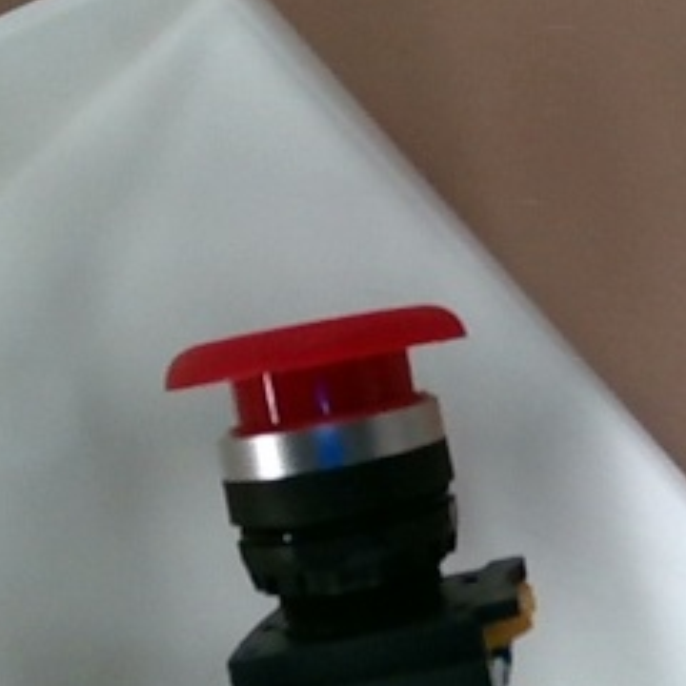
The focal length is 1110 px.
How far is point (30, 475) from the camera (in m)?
0.260
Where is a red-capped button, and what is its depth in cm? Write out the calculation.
Position in the image: (344, 367)
Edges: (309, 325), (326, 418)
Size in the image = √((326 - 309)² + (418 - 325)²) = 95 px
Real size ≈ 1.2 cm
Depth = focal length × real size / size in the image = 1110 × 1.2 / 95 = 14.0 cm
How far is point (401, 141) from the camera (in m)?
0.262
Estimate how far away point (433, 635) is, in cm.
13.1
